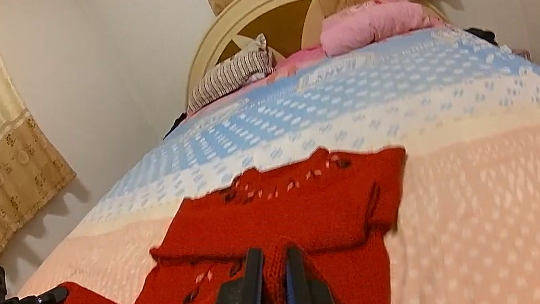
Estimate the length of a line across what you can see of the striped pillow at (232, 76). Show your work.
Actual size ≈ 63.1 cm
Endpoints: (187, 108), (270, 50)
Size in the image = √((270 − 187)² + (108 − 50)²) = 101 px
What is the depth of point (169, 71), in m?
2.101
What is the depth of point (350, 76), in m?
0.869
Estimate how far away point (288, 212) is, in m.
0.397
